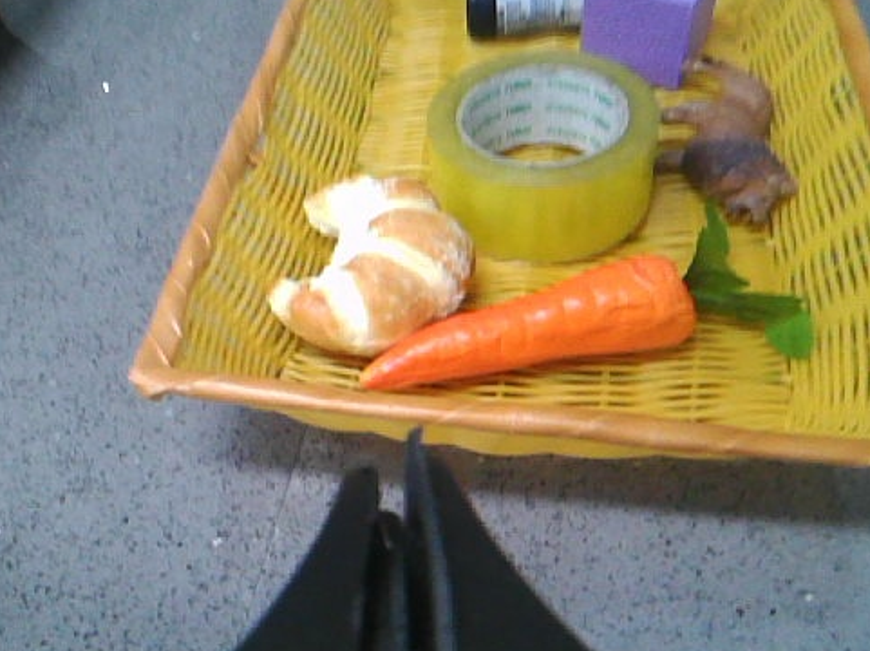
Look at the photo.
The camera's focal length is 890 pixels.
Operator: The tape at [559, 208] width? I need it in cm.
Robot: 10.2 cm.
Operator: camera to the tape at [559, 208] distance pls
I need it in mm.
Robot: 396 mm.
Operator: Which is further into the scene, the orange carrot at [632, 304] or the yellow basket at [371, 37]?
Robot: The yellow basket.
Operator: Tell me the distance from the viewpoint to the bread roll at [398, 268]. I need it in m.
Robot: 0.366 m.
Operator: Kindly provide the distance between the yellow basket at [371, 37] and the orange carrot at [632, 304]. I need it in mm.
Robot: 271 mm.
